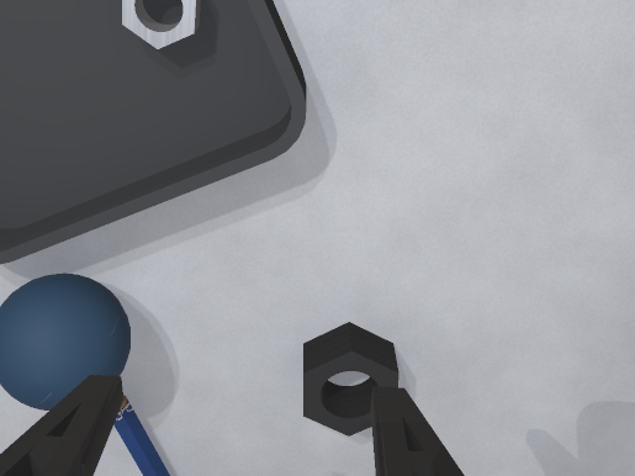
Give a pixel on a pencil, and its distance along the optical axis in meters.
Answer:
(148, 460), 0.266 meters

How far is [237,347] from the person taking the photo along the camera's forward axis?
0.830ft

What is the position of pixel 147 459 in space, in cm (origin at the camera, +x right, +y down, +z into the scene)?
(-6.3, 8.2, 26.5)

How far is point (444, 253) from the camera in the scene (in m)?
0.236

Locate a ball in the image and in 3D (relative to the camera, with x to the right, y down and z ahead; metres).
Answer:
(57,338), at (-0.075, 0.029, 0.204)

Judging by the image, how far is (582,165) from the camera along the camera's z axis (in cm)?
22.2

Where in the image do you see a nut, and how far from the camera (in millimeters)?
(139, 14), 188 millimeters

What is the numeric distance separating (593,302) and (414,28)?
0.379 feet

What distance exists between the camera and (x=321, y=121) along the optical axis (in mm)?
214

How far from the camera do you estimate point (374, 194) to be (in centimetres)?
22.5

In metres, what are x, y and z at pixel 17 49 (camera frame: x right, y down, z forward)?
(-0.085, -0.054, 0.199)

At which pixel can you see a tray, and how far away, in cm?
(79, 86), 20.5 cm

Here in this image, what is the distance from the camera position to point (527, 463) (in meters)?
0.281

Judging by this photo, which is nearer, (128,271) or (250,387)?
(128,271)

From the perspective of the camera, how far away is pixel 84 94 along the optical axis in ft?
0.674

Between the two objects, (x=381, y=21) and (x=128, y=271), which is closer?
(x=381, y=21)

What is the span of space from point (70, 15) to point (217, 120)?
0.050m

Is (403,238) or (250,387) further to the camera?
(250,387)

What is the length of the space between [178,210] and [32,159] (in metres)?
0.047

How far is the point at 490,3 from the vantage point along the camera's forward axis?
0.198 meters
